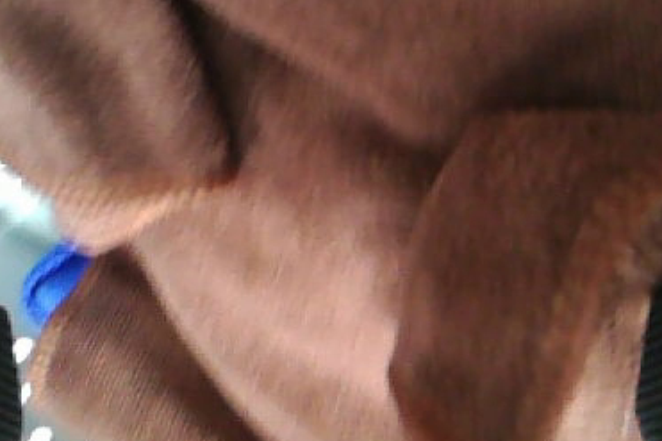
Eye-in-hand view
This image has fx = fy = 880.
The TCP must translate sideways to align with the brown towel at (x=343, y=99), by 0.4 centimetres right.
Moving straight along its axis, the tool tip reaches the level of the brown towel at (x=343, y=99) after 3.0 centimetres.
